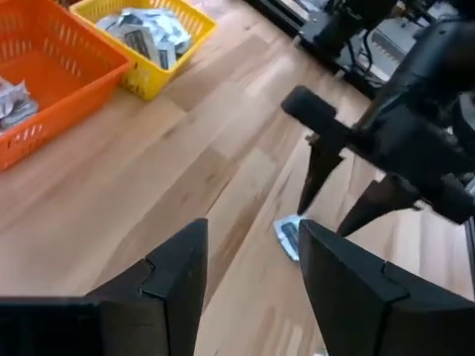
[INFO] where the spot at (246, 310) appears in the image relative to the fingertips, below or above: below
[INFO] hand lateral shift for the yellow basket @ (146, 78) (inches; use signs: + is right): -3.5
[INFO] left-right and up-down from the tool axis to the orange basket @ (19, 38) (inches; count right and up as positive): (-8.0, 3.2)
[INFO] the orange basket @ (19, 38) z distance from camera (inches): 11.8
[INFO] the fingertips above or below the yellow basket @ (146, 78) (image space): below
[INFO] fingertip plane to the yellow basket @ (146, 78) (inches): 9.7
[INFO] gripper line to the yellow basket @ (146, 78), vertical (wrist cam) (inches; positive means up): 1.7
